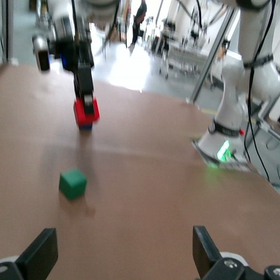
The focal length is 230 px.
Q: In 3D, how far are the fingertips from the green cube @ x=72, y=184? Measure in centimeters. Roughly is fine. Don't use digits.
A: forty-three centimetres
